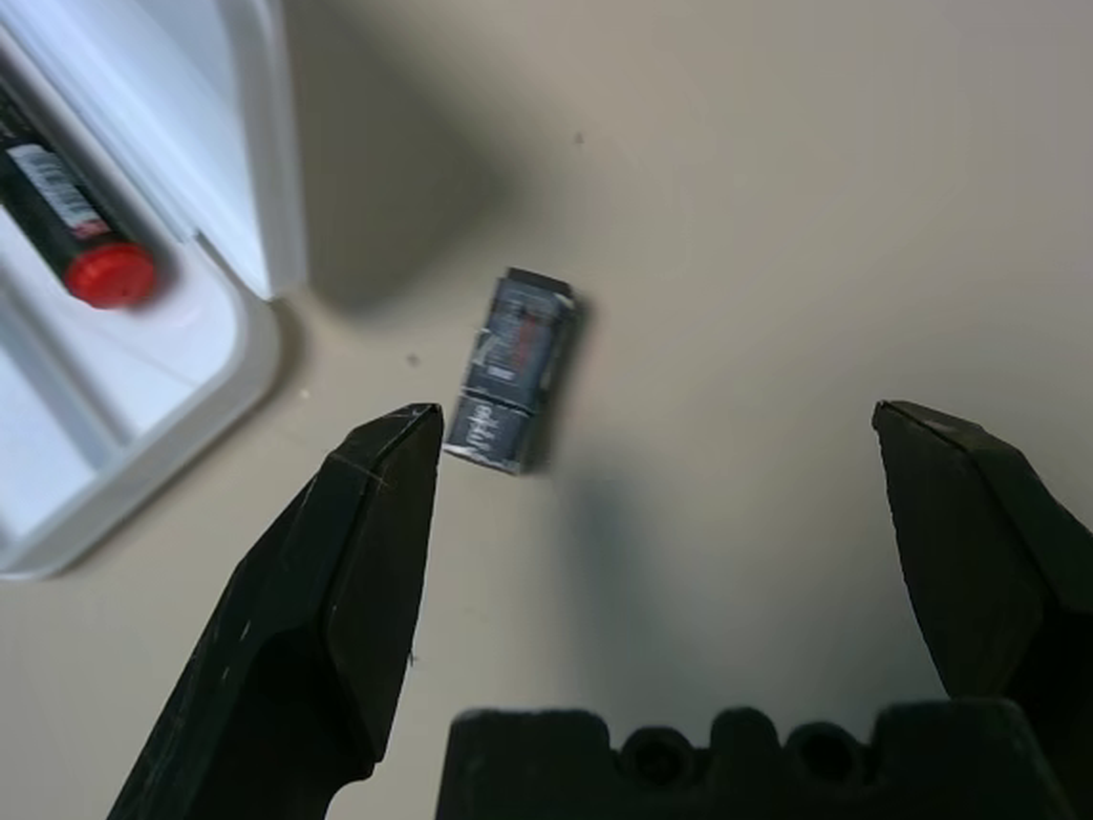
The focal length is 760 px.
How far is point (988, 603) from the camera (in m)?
0.085
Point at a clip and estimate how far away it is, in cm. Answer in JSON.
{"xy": [511, 369], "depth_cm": 16.5}
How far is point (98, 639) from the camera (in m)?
0.167
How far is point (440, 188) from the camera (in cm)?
18.5
